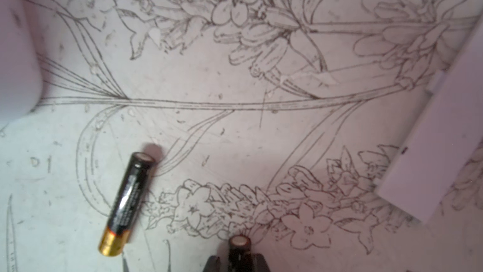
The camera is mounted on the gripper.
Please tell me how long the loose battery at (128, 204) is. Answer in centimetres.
I make the loose battery at (128, 204) about 4.5 centimetres.

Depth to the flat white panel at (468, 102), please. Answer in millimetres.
Roughly 84 millimetres.

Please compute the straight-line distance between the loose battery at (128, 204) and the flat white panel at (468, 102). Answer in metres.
roughly 0.142 metres

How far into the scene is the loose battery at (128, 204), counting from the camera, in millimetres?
I'd estimate 90 millimetres.

